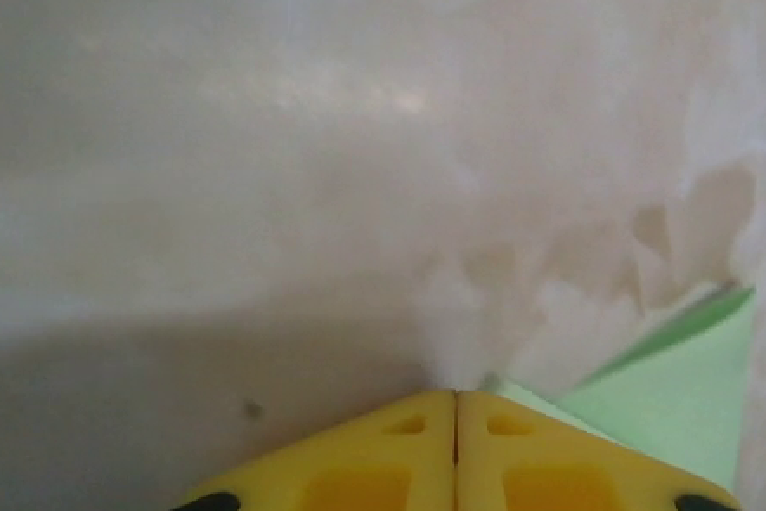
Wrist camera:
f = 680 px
- end effector to the green paper located at (x=668, y=399) axial (cm): 3.3
- the green paper located at (x=668, y=399) left-right relation to gripper: right
